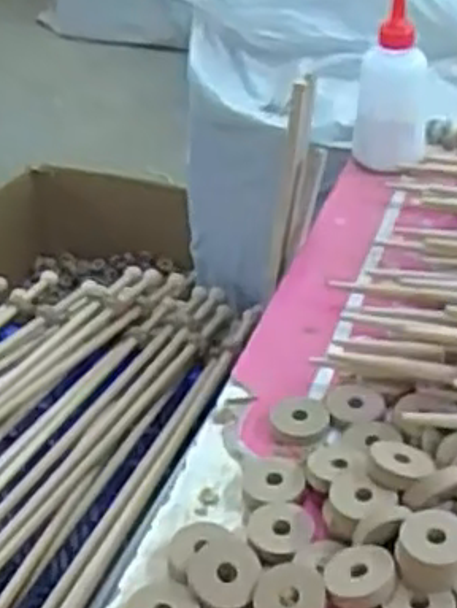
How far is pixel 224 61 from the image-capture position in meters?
1.017

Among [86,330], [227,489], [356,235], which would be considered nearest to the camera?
[227,489]

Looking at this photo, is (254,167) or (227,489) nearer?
(227,489)

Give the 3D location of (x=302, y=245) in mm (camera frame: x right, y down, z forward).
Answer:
(57, -44, 756)

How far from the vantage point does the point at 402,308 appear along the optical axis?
64.2cm

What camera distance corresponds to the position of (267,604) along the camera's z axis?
18.37 inches

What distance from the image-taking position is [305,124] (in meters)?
0.741

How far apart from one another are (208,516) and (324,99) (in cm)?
52.0

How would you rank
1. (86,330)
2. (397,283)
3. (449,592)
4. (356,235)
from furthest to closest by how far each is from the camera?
1. (86,330)
2. (356,235)
3. (397,283)
4. (449,592)

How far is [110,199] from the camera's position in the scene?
5.082 feet

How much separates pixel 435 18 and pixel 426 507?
55.8 cm

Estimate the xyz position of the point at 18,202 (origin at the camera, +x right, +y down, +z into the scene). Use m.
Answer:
(-0.328, -0.157, 1.611)

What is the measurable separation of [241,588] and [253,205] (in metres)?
0.587

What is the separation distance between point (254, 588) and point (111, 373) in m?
0.583

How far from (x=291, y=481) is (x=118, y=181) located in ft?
3.500

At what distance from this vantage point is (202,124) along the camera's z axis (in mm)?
986

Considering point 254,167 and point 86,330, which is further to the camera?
point 86,330

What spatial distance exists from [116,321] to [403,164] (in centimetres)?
37.3

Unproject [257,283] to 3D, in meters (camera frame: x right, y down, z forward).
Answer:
(0.034, -0.023, 1.122)

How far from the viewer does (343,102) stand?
930 millimetres

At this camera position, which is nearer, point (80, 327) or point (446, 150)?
point (446, 150)

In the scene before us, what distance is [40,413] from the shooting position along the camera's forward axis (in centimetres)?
102.5

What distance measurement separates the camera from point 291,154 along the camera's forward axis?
69.5 cm
